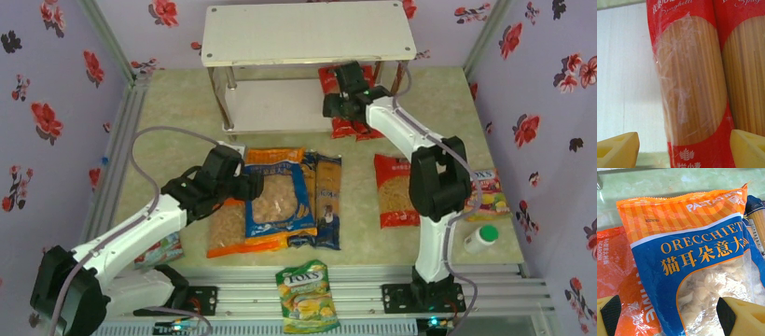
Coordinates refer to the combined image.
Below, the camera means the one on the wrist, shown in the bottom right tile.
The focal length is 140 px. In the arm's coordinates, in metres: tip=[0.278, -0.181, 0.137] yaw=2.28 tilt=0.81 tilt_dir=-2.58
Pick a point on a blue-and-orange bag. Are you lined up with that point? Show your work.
Blue-and-orange bag: at (702, 258)
Spot straight below the gripper: (663, 294)
Error right in the picture ≈ 0.036 m
Error up in the picture ≈ 0.033 m
Picture right, in the arm's axes = (cos(yaw), sin(yaw)) = (cos(2.28), sin(2.28)) = (-0.651, 0.759)
Picture up, in the arm's axes = (-sin(yaw), cos(yaw)) = (-0.759, -0.651)
Move = error right × picture right + error up × picture up = 0.036 × (-0.651, 0.759) + 0.033 × (-0.759, -0.651) = (-0.048, 0.006) m
Target = tip + move = (0.278, -0.181) + (-0.048, 0.006) = (0.230, -0.175) m
Length of the move = √((-0.048)² + 0.006²) = 0.048 m
Lined up (within 0.02 m)? 0.048 ≥ 0.02, so no
